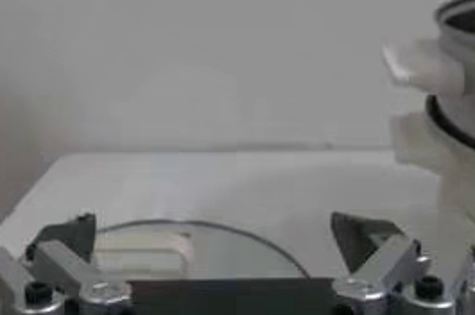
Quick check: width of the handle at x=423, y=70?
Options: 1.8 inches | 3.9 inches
1.8 inches
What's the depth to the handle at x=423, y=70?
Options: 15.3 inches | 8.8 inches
15.3 inches
